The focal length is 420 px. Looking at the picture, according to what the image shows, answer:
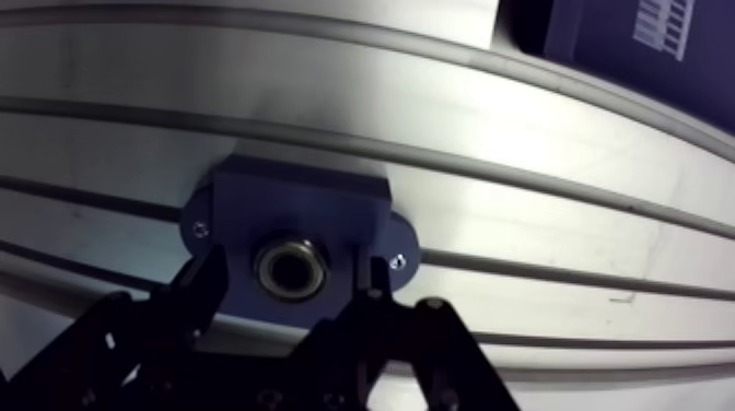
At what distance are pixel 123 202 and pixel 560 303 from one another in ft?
0.838

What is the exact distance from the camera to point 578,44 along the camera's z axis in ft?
0.512

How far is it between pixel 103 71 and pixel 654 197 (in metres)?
0.299

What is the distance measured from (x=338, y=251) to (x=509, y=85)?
10.6cm

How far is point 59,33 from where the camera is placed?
155 millimetres

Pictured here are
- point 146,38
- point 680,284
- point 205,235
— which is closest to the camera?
point 146,38

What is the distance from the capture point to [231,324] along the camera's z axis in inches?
9.04

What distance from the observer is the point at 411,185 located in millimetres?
194

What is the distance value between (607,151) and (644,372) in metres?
0.196

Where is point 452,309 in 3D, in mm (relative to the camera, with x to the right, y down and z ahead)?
(27, 28, 122)

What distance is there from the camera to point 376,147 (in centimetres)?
19.0

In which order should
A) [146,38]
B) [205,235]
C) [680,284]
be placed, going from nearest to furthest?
[146,38] → [205,235] → [680,284]

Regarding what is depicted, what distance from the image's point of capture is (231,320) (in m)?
0.229

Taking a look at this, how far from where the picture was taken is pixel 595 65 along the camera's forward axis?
0.146 metres

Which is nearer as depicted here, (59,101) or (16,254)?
(59,101)

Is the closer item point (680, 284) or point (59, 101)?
point (59, 101)

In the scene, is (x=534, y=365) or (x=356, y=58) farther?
(x=534, y=365)

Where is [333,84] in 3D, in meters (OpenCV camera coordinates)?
(-0.013, -0.057, 0.174)

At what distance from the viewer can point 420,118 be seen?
7.09 inches

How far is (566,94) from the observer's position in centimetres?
17.6

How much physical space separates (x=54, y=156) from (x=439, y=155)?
0.206 meters

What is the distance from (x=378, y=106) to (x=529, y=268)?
0.122 meters

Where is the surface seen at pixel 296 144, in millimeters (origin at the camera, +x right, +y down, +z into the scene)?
(-30, -33, 187)
